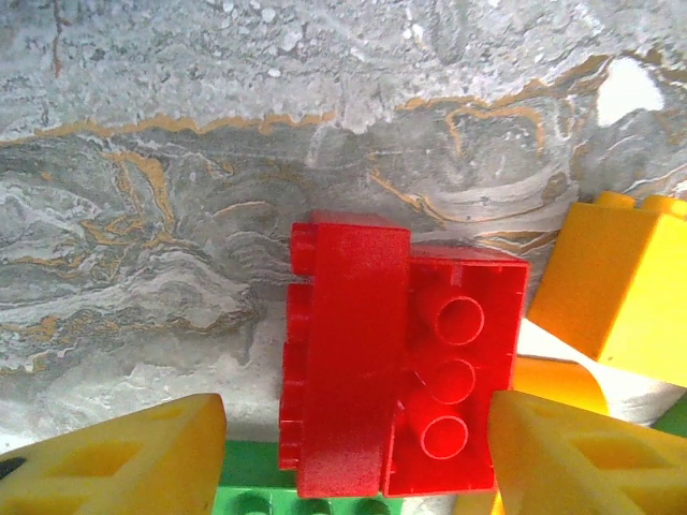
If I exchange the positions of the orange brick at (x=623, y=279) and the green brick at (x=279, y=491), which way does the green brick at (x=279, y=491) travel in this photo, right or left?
Right
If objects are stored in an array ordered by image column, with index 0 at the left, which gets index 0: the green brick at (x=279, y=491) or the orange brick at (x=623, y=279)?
The green brick
